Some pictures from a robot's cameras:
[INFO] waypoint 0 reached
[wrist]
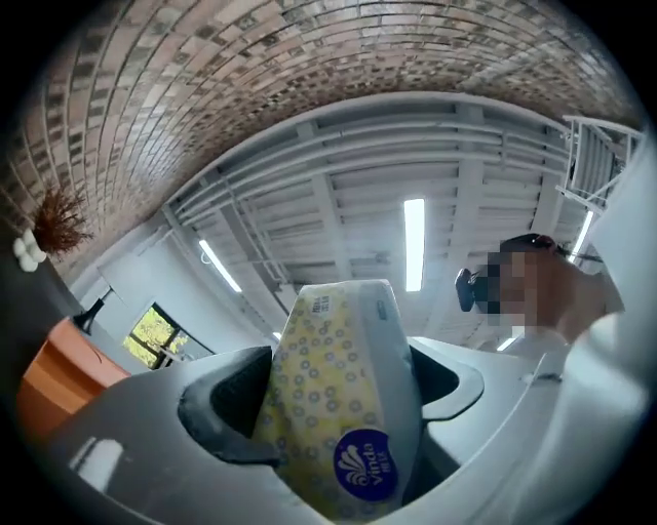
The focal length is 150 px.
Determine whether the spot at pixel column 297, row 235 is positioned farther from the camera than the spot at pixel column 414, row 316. No.
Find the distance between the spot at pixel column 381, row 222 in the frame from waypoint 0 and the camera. 5.8 feet.
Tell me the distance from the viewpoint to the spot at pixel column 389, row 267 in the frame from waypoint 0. 7.0 feet.
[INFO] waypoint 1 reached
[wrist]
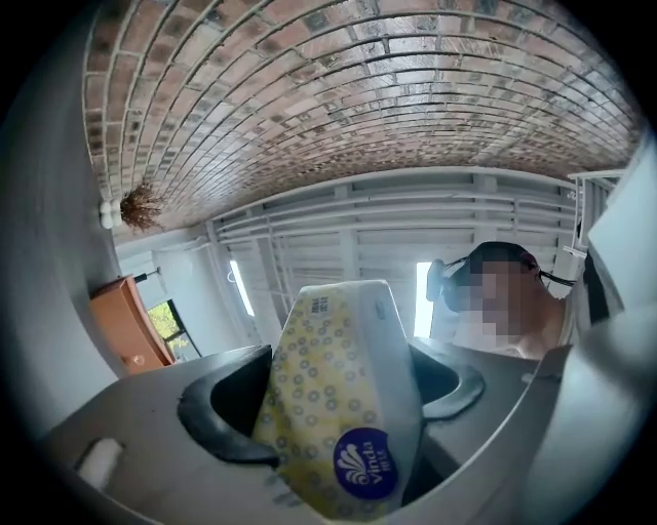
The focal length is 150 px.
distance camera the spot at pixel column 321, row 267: 7.3 feet.
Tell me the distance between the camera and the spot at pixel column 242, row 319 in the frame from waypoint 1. 9.9 feet.
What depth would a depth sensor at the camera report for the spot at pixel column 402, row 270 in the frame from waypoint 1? 5.9 feet.
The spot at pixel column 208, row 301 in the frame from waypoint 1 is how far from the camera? 8.9 feet.
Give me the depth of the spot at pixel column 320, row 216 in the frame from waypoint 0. 6.1 feet.
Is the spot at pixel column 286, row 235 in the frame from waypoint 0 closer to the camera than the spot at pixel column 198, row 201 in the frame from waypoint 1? No.
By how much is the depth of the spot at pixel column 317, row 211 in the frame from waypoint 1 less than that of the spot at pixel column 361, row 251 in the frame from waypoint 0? 1.3 feet.
